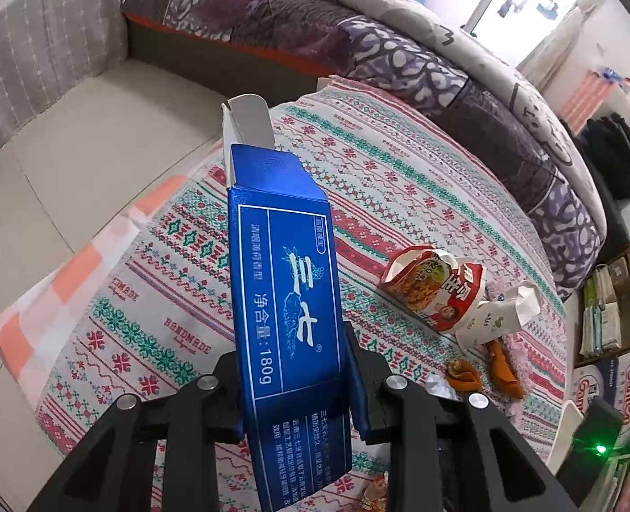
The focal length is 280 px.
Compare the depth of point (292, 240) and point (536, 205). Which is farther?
Point (536, 205) is more distant.
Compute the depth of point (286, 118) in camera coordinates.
Depth: 0.312 m.
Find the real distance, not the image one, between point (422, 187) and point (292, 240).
0.288 m
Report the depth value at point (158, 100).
0.634 m or so.
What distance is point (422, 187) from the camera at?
0.323 m, roughly.
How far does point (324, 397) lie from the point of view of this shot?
Depth: 0.085 m.
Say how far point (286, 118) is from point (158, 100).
My estimate is 0.617 m.
